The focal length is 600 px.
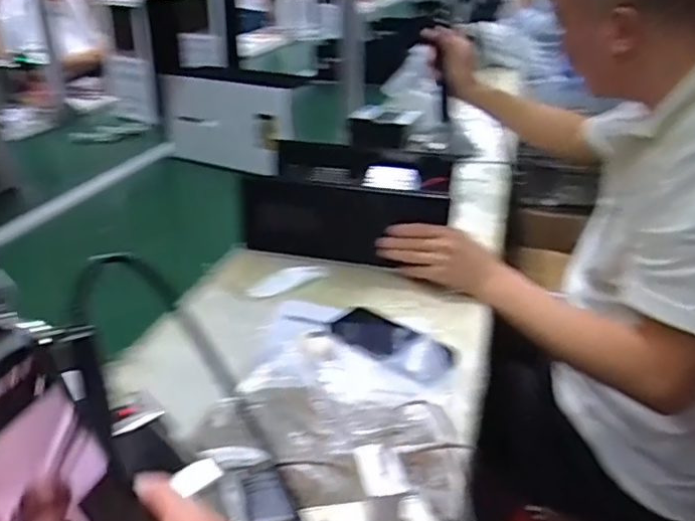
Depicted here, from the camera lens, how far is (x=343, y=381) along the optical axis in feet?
2.21

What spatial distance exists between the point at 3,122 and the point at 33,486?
1.69 meters

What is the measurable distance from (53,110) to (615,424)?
1.58 m

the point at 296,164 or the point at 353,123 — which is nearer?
the point at 296,164

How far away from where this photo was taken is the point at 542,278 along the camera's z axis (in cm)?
151.4

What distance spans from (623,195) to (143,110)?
4.059 feet

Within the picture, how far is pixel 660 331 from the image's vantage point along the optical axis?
2.249ft

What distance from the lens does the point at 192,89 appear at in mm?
1319

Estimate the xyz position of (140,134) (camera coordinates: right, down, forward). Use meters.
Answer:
(-0.576, -0.351, 1.635)

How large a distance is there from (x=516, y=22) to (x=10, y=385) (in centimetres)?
243.9

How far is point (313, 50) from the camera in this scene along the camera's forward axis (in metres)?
2.18

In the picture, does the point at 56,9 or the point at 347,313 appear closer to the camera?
the point at 347,313

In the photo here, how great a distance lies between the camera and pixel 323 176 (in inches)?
42.76

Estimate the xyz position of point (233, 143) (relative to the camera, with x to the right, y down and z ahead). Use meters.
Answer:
(-0.253, -0.260, 1.322)

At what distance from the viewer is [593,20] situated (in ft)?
2.56

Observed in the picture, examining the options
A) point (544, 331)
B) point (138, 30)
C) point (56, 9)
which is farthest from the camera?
point (56, 9)

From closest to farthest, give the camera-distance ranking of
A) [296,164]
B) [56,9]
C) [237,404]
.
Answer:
[237,404] → [296,164] → [56,9]

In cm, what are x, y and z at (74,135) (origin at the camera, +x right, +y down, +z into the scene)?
(-72.0, -33.1, 154.3)

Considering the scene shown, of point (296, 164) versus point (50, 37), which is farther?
point (50, 37)

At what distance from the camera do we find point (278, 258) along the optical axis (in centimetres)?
95.7

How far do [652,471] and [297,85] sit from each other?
1.21 meters

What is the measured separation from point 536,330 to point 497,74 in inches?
67.27

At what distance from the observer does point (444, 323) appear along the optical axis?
2.706 feet
